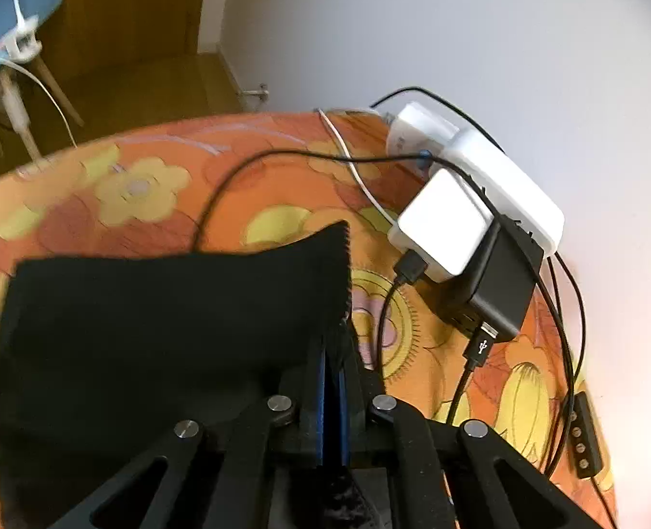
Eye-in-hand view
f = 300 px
The camera sees pixel (448, 267) at a depth of 14.5 cm.
The estimated depth of pixel (79, 158) from the camera is 14.9 cm.
Looking through the camera, pixel (529, 363) is about 16.5 cm away.
The estimated depth of pixel (179, 356) from the camera is 11.7 cm.
Seen from the camera, of pixel (378, 444) and pixel (451, 303) the further one is pixel (451, 303).
